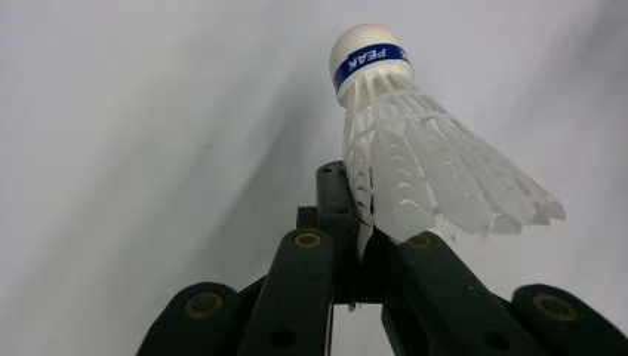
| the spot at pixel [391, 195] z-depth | 73 millimetres |
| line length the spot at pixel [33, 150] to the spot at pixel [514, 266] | 262 millimetres |
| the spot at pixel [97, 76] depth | 173 millimetres |
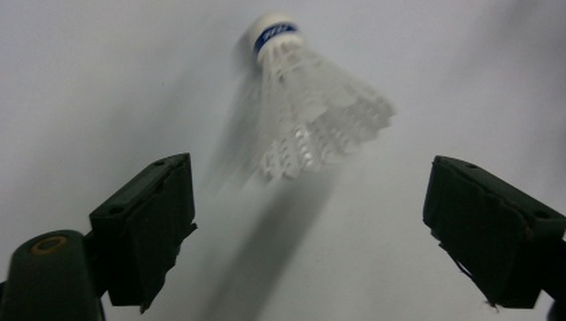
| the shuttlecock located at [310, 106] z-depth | 113 millimetres |
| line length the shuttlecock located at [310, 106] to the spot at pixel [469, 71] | 128 millimetres |
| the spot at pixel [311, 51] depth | 165 millimetres |
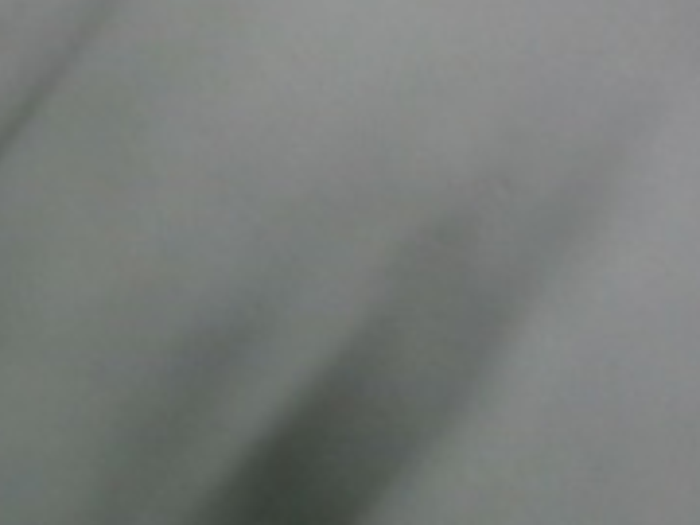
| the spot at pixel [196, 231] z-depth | 149 millimetres |
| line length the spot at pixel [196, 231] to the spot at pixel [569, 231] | 68 millimetres |
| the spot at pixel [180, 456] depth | 148 millimetres |
